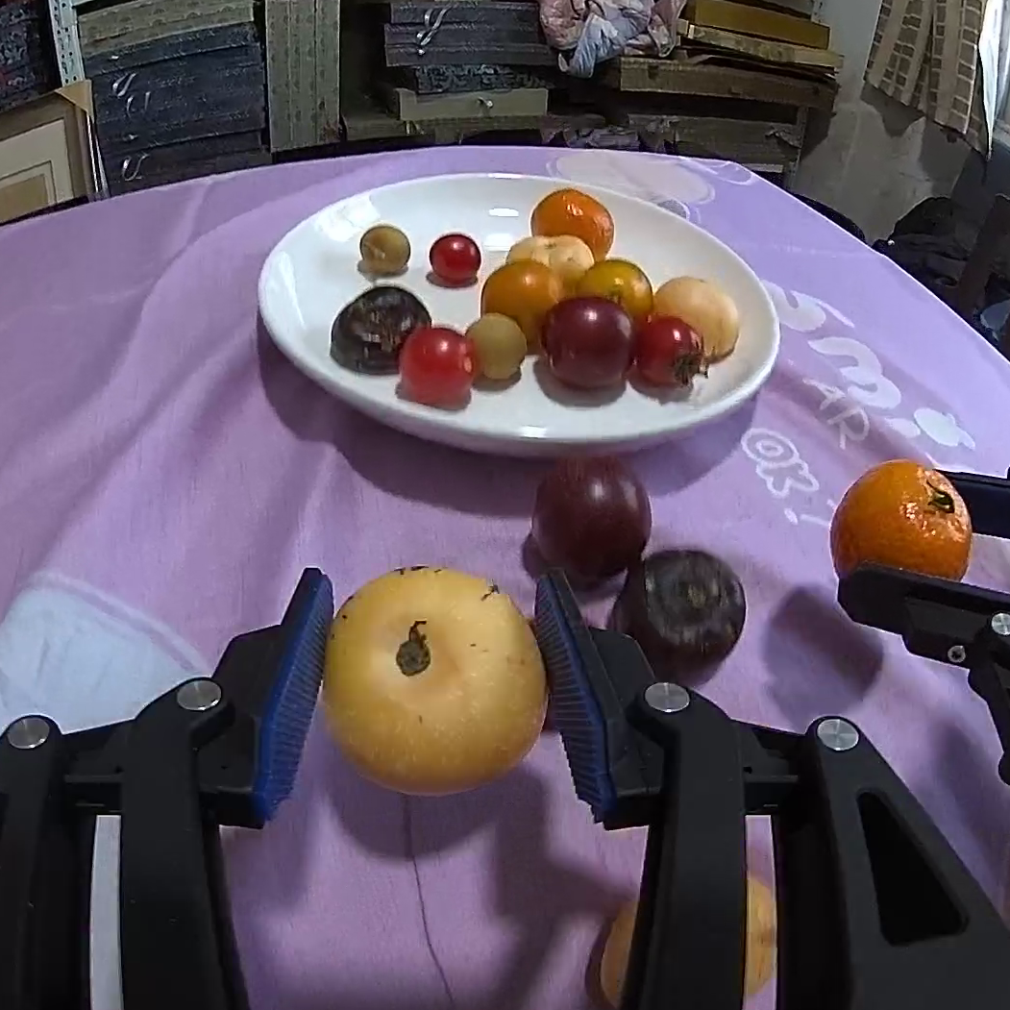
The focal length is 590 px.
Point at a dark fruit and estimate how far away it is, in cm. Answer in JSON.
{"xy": [589, 527], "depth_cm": 16.9}
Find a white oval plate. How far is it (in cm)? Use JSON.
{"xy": [312, 275], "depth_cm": 30.1}
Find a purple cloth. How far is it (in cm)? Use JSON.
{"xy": [77, 401], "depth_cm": 26.0}
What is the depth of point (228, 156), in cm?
117.4
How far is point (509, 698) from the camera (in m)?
0.097
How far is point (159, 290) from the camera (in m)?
0.317
